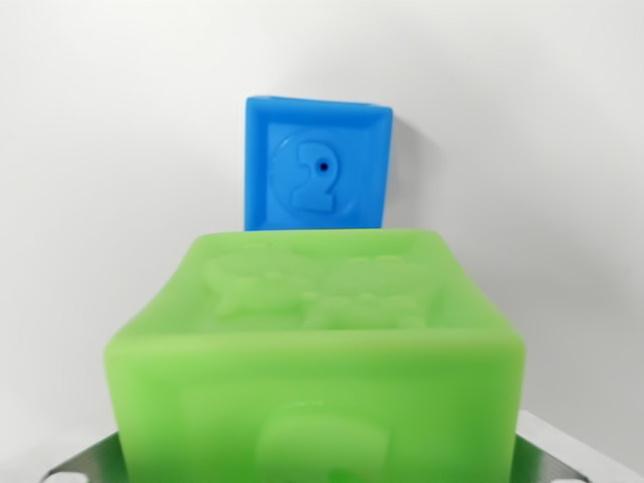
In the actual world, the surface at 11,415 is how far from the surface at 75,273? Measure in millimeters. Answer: 94
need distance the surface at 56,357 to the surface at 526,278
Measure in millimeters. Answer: 246
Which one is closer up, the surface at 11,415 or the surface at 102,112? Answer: surface at 102,112
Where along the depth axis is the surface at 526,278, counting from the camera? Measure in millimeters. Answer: 258
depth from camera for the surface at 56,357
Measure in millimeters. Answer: 269
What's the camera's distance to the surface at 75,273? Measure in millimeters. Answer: 256
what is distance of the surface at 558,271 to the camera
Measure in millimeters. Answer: 257
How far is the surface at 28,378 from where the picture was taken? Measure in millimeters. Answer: 273
